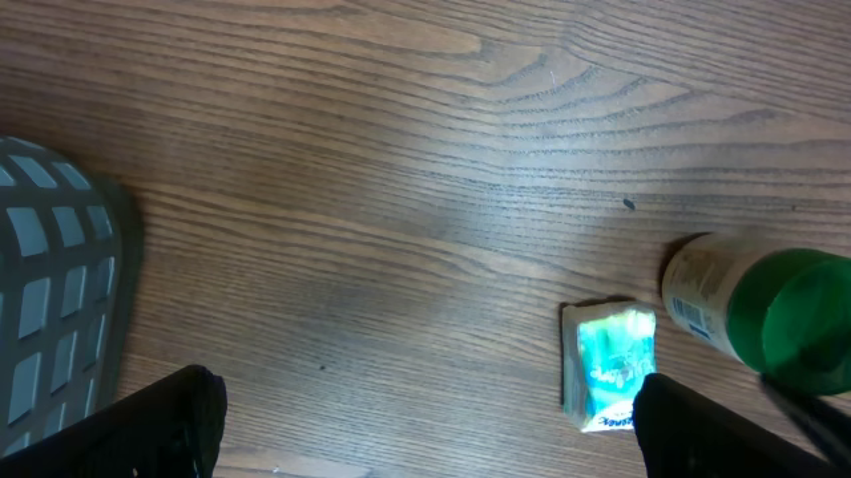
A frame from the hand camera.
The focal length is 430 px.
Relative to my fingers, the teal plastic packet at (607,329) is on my right.
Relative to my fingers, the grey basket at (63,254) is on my left.
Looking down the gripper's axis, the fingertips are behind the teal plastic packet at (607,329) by thirteen centimetres.
